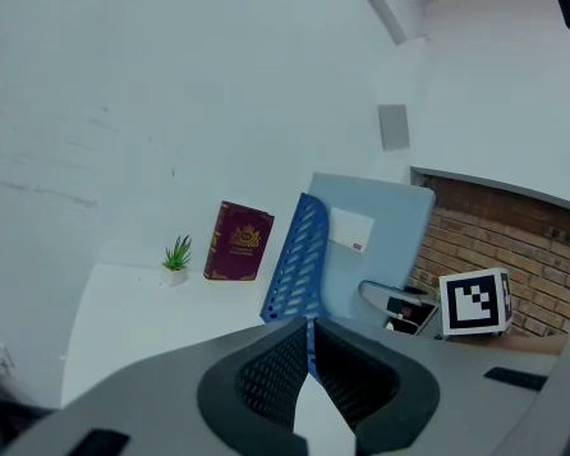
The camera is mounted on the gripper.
For this image, is the camera closer to pixel 451,144 or not, when compared with pixel 224,276? Return a boolean. false
does pixel 281,141 sit closer to the lens than pixel 141,341 does
Return a boolean. false
the depth at pixel 289,156? Measure in centimeters. Just the number. 59.2
Pixel 214,226 or pixel 161,198: which one is nearer the camera? pixel 161,198
What's the as-the-crow-flies distance from pixel 161,198 to pixel 141,341? Measure in centimeters. Just the number. 31.5
